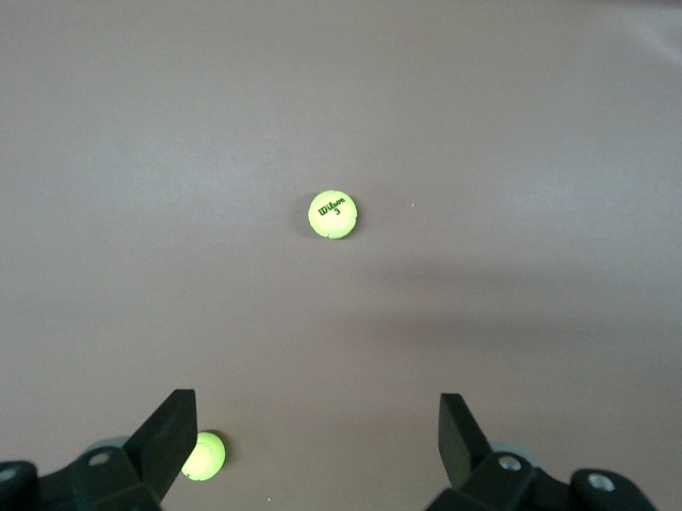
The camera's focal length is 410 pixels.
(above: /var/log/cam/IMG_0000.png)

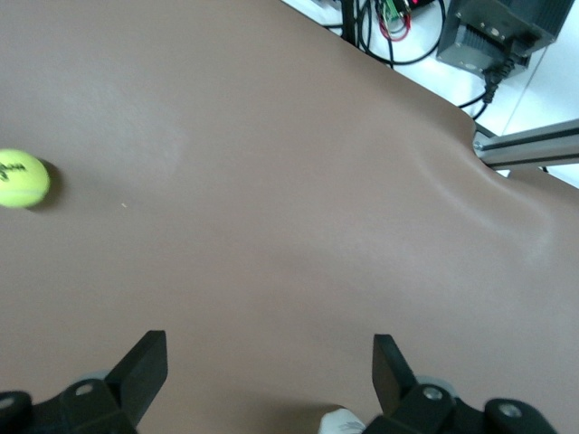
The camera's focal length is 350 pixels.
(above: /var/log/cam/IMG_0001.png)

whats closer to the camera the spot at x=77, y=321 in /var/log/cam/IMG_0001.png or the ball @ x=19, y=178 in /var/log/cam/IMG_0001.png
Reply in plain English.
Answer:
The ball @ x=19, y=178 in /var/log/cam/IMG_0001.png is closer to the camera.
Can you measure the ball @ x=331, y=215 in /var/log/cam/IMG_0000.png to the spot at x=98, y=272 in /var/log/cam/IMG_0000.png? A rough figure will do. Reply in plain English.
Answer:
Looks like 0.38 m.
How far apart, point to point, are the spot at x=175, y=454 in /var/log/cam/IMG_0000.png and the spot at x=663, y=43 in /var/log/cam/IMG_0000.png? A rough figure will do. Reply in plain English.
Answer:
0.81 m or so.
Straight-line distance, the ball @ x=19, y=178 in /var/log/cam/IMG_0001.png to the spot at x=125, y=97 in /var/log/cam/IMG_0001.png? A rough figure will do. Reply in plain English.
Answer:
About 0.16 m apart.
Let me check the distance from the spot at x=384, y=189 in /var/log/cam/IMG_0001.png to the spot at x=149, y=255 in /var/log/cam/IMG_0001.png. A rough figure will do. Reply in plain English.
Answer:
Around 0.36 m, point to point.
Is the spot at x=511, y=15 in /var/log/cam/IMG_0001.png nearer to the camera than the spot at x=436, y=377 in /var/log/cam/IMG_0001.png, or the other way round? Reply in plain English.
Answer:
Should be the spot at x=511, y=15 in /var/log/cam/IMG_0001.png.
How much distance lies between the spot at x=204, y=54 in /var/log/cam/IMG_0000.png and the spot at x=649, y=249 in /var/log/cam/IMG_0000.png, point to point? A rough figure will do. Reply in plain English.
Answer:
They're about 0.75 m apart.
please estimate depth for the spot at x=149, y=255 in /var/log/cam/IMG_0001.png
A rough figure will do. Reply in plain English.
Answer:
The depth is 0.49 m.
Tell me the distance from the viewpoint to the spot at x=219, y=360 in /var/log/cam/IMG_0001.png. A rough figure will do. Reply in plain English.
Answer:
Estimated at 0.51 m.
